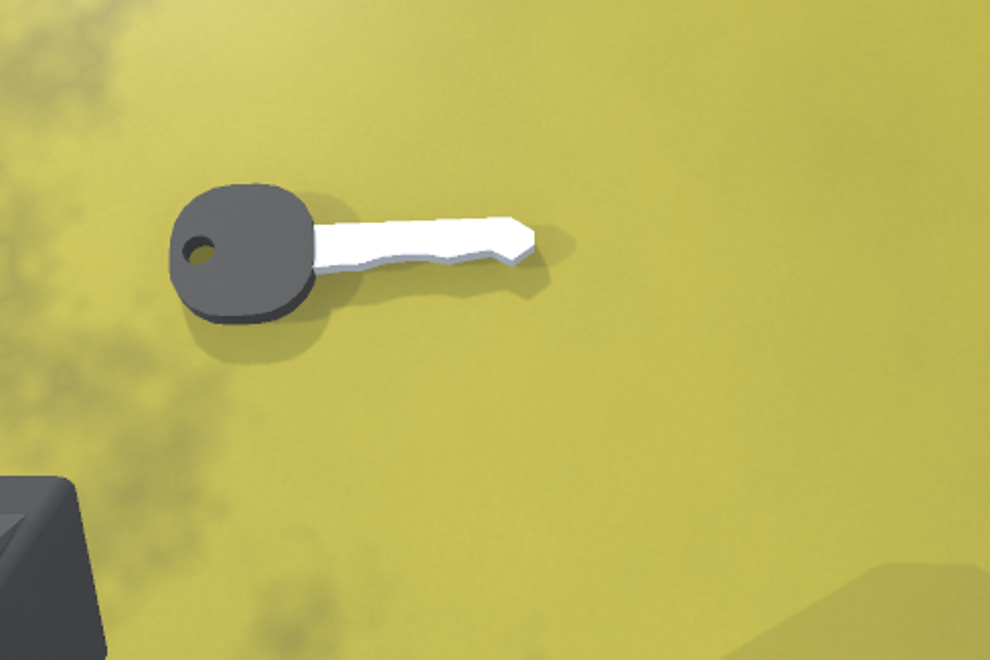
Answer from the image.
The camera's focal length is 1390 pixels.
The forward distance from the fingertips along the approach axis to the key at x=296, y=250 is 61 millimeters.
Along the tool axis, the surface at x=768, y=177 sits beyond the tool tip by 78 millimeters.
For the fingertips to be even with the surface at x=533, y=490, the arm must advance 44 millimeters.
